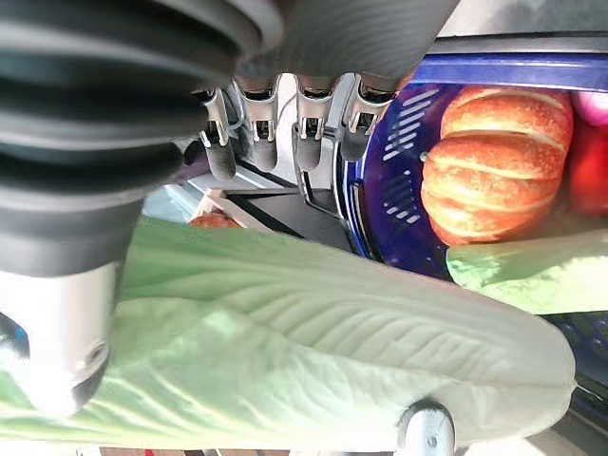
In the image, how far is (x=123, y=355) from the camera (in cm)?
9.2

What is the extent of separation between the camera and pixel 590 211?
31.1 centimetres

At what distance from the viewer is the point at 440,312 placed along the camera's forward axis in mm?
126

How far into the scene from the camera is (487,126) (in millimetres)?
308

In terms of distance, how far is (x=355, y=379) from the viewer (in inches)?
4.74

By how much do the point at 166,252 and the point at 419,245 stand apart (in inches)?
19.06

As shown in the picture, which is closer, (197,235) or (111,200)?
(111,200)

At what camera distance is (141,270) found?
9.7 centimetres

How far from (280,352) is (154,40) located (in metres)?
0.098

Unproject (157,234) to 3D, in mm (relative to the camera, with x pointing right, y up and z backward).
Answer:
(-46, 3, -104)

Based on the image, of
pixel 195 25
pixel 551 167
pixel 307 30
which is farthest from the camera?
pixel 551 167

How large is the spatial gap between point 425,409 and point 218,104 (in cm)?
15.8

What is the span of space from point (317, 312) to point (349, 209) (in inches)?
13.97

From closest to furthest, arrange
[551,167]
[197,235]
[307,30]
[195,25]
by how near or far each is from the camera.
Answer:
[195,25]
[307,30]
[197,235]
[551,167]

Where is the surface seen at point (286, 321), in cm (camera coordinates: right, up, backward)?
(-0.1, -2.9, -11.0)

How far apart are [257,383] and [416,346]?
67 mm

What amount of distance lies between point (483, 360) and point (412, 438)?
46 millimetres

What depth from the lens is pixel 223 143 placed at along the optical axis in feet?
0.545

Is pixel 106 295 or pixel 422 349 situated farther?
pixel 422 349

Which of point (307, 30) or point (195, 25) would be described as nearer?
point (195, 25)

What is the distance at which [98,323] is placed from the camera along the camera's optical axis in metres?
0.067

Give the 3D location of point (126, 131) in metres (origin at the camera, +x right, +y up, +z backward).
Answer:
(-0.025, 0.017, -0.047)

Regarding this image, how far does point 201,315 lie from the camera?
102mm
